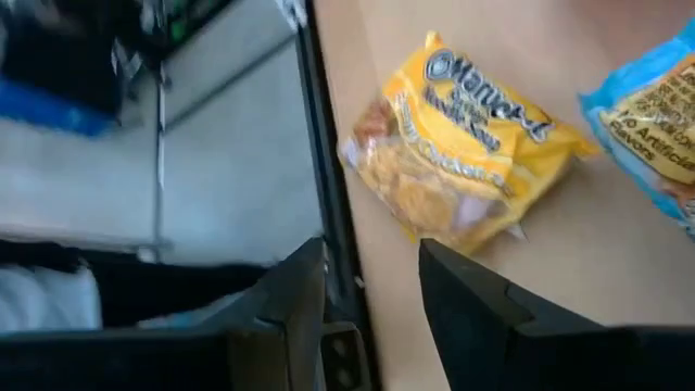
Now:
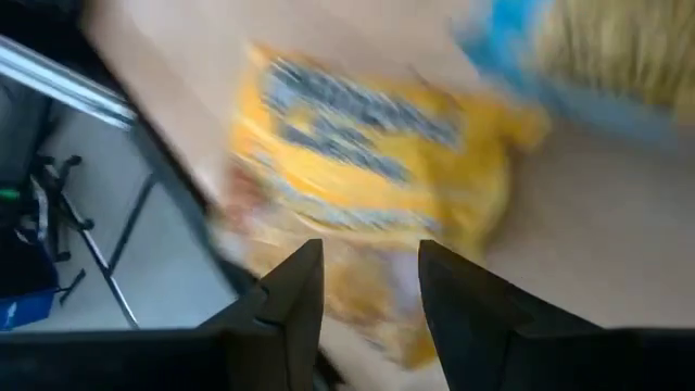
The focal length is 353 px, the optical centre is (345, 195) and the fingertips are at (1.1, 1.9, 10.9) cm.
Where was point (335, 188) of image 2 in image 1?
[444, 139]
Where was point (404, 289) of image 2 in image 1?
[462, 218]
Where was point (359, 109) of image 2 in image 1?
[484, 95]
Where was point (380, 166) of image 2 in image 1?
[481, 135]
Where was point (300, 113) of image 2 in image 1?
[443, 84]
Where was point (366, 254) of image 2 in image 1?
[446, 187]
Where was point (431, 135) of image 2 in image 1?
[526, 128]
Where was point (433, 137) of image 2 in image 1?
[527, 130]
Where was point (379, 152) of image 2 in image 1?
[485, 126]
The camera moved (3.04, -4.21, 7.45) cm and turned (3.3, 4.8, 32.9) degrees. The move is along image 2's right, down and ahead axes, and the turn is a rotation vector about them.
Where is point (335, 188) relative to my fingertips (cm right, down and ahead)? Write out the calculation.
Match in image 1: (444, 139)
Lens distortion: small
With the camera's turn undone = (444, 139) rotated by (-3.3, -4.8, -32.9) degrees = (374, 124)
Shift in y = 124 - 188 = -64 px
Pixels from centre = 124 - 195 = -71 px
Depth = (focal length * move down - pixels from centre * move ahead) / shift = (353 * (-4.21) - (-71) * 7.45) / (-64) = (-1486.13 - (-528.95)) / (-64) = -957.18 / (-64) = 15.0 cm
Right of the camera = (x - centre x) * depth / focal length = (335 - 345) * 15.0 / 353 = -0.4 cm
Down from the camera = (y - centre y) * depth / focal length = (188 - 195) * 15.0 / 353 = -0.3 cm
From the fingertips = (right, down, depth) - fingertips = (-0.4, -0.3, 15.0) - (1.1, 1.9, 10.9) = (-1.5, -2.2, 4.1) cm
Between the fingers? no
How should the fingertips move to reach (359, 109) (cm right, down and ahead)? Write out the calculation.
Match in image 1: (484, 95)
Lens distortion: small
With the camera's turn undone = (484, 95) rotated by (-3.3, -4.8, -32.9) degrees = (383, 69)
Shift in y = 69 - 109 = -40 px
Pixels from centre = 69 - 195 = -126 px
Depth = (focal length * move down - pixels from centre * move ahead) / shift = (353 * (-4.21) - (-126) * 7.45) / (-40) = (-1486.13 - (-938.7)) / (-40) = -547.43 / (-40) = 13.7 cm
Right of the camera = (x - centre x) * depth / focal length = (359 - 345) * 13.7 / 353 = 0.5 cm
Down from the camera = (y - centre y) * depth / focal length = (109 - 195) * 13.7 / 353 = -3.3 cm
From the fingertips = (right, down, depth) - fingertips = (0.5, -3.3, 13.7) - (1.1, 1.9, 10.9) = (-0.6, -5.2, 2.8) cm
Between the fingers? no
